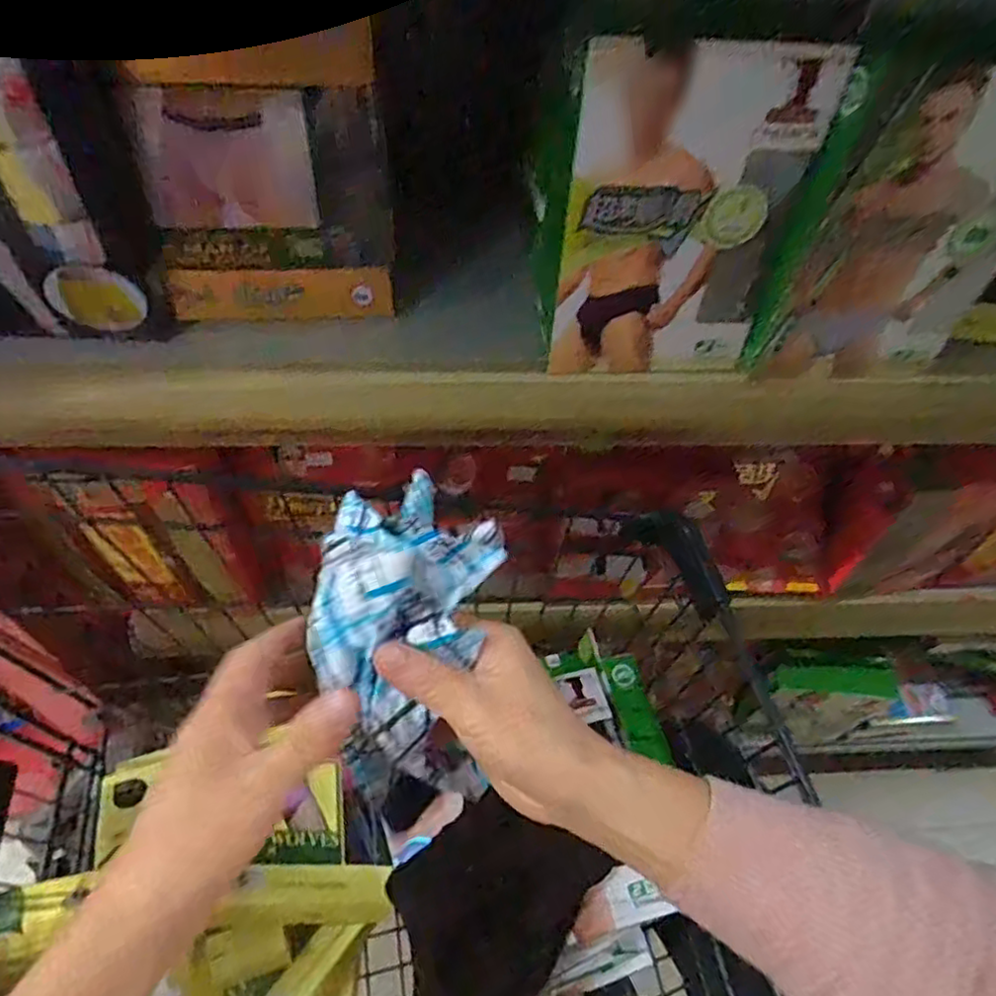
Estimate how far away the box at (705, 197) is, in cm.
35.3
